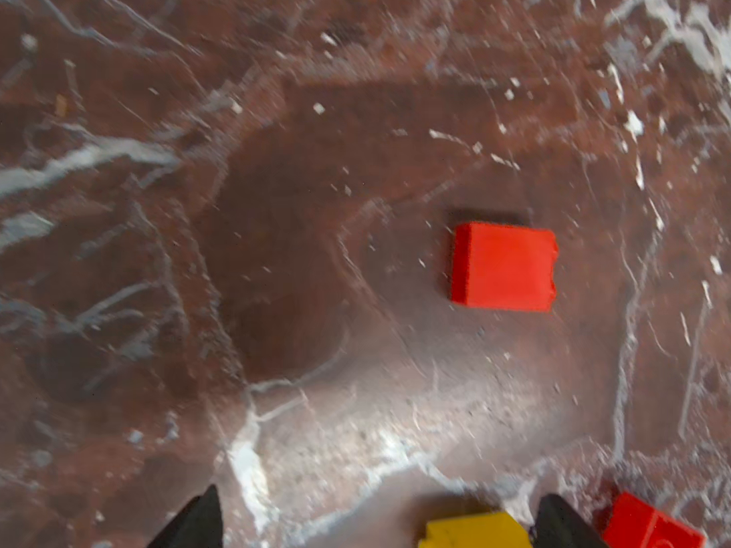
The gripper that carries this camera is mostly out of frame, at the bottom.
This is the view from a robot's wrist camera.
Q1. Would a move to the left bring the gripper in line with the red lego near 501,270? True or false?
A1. False

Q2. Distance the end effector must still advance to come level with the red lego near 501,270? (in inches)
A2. 3.9

